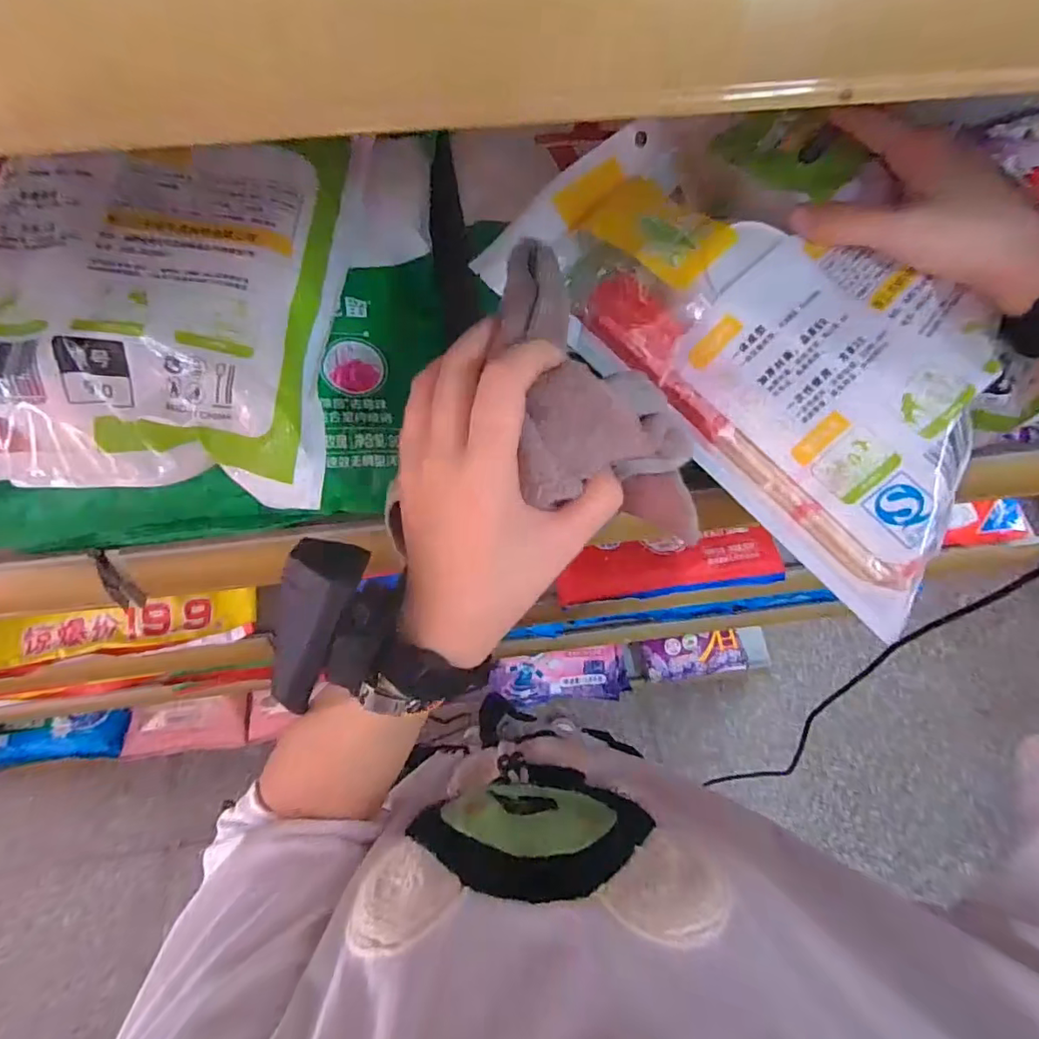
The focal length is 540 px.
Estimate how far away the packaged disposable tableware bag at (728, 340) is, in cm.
29.1
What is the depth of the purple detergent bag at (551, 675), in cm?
123.1
